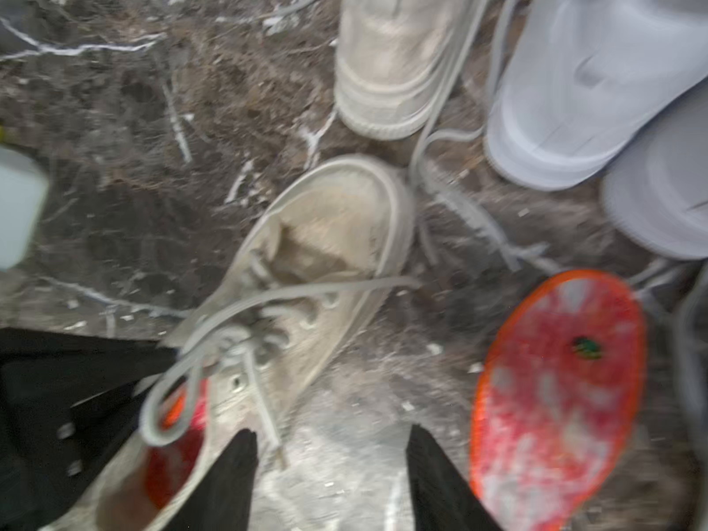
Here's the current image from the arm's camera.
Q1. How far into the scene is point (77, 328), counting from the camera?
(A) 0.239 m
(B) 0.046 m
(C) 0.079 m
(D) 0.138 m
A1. A

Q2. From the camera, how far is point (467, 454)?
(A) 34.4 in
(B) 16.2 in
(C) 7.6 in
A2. C

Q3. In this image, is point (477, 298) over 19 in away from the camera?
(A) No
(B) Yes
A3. A

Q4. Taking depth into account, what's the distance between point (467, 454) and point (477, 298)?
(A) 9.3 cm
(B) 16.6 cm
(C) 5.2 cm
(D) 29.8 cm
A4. A

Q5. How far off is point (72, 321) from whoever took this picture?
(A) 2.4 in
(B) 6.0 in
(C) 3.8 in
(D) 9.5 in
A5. D

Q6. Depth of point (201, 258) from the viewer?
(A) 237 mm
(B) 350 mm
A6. A

